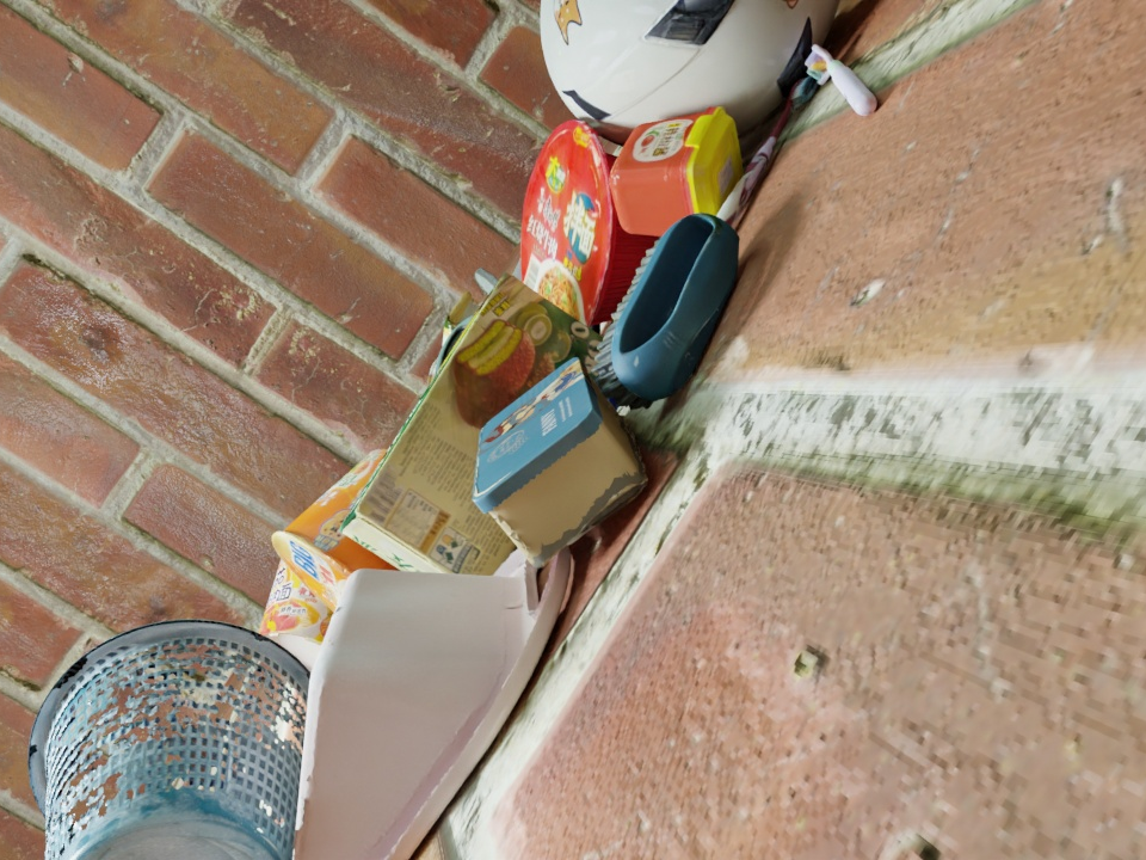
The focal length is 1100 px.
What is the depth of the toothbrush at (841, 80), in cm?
71.4
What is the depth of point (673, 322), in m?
0.632
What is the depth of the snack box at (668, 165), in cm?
82.2
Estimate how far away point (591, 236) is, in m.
0.903
